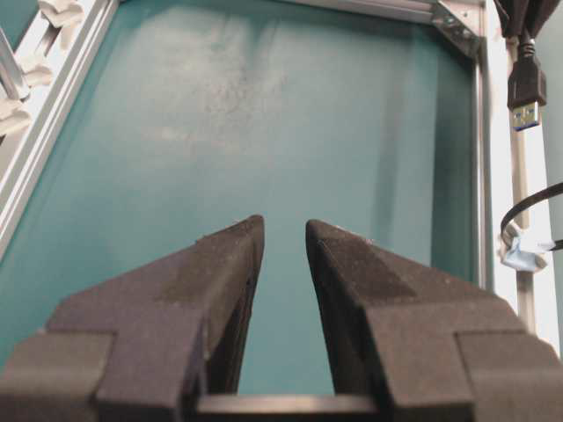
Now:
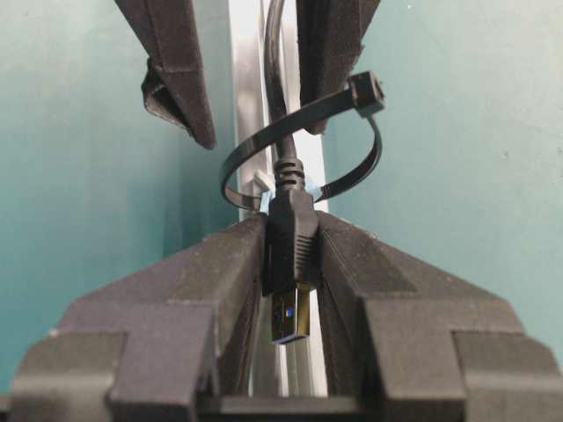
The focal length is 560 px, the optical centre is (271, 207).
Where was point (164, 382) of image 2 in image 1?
on the gripper
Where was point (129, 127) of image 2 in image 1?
[399, 185]
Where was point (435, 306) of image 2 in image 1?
on the gripper
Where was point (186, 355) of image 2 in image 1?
on the gripper
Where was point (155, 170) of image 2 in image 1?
[414, 216]
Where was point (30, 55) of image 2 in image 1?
[336, 126]
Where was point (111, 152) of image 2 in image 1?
[385, 198]
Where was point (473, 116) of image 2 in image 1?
out of view
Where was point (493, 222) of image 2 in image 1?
out of view
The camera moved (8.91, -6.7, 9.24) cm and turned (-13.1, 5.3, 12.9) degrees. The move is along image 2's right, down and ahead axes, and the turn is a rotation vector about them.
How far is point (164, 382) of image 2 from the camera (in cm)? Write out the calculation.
In image 1: it moves with the camera, so can't triangulate
Estimated depth ≈ 6.5 cm
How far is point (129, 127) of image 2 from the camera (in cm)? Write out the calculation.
In image 1: (399, 185)
Lens distortion: small
Without the rotation = (399, 185) rotated by (13.1, -5.3, -12.9) degrees = (327, 32)
Shift in x = 327 − 129 = 198 px
Pixels from centre = 327 − 271 = 56 px
Depth = (focal length × move right − pixels from centre × move ahead) ÷ shift = (560 × 8.91 − 56 × 9.24) ÷ 198 = (4989.6 − 517.44) ÷ 198 = 4472.16 ÷ 198 = 22.6 cm
